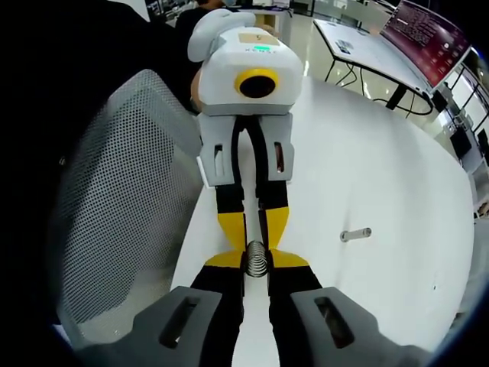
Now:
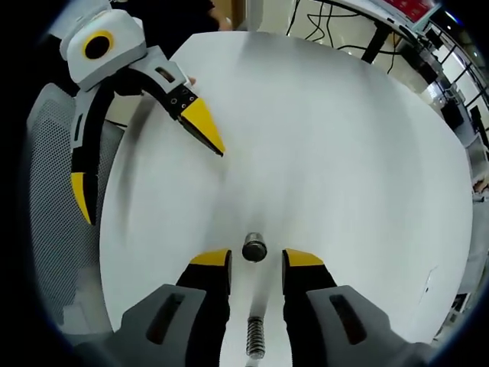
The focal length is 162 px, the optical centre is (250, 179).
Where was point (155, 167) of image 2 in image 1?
hidden
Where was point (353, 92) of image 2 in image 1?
[384, 138]
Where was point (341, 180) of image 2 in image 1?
[379, 199]
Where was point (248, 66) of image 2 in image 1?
[319, 113]
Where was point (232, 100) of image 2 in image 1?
[315, 140]
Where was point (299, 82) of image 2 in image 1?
[353, 131]
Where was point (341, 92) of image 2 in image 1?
[377, 138]
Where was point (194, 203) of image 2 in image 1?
[299, 211]
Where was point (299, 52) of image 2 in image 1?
[348, 103]
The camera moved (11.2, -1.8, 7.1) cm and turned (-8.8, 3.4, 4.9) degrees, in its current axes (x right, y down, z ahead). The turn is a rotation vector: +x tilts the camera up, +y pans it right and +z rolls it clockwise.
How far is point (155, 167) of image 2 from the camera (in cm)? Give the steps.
Same point in image 1: hidden, so can't triangulate
Depth ≈ 16.1 cm
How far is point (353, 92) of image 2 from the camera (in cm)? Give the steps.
Same point in image 1: (384, 138)
Lens distortion: too large to triangulate
Depth ≈ 19.2 cm
